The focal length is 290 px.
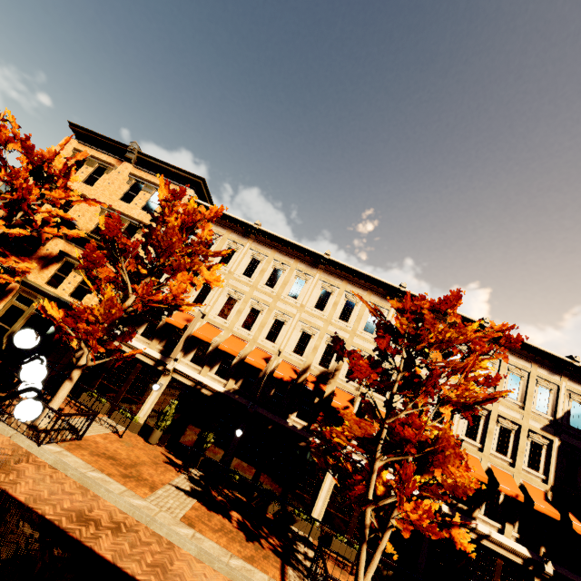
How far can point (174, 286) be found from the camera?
12.0m

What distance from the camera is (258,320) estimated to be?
56.9 feet

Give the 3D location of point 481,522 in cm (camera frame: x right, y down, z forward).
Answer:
(915, 1110, 1391)

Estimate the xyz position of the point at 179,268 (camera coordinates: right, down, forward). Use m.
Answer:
(-4.31, -0.86, 11.27)

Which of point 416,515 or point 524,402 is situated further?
point 524,402

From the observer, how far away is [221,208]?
11.2 m

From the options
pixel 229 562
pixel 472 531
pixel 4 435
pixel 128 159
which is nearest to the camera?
pixel 229 562

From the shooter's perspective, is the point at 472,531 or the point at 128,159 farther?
the point at 128,159

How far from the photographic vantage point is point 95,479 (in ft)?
28.7

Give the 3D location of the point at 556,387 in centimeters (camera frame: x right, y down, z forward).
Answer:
(1478, 538, 1617)

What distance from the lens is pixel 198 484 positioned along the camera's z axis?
40.3 feet

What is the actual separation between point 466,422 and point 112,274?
18294 millimetres

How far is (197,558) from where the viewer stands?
787cm

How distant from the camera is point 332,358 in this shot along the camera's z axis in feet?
54.6

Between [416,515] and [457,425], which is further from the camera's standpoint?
[457,425]

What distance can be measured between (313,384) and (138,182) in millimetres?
18254

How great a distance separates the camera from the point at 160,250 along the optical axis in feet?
36.2

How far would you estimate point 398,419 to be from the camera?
8.47m

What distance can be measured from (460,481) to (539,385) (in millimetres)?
11658

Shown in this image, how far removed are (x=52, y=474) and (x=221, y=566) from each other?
537 cm

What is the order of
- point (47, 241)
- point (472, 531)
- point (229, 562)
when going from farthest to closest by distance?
1. point (47, 241)
2. point (472, 531)
3. point (229, 562)

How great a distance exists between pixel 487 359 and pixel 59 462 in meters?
14.9

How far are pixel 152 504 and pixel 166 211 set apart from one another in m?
10.3
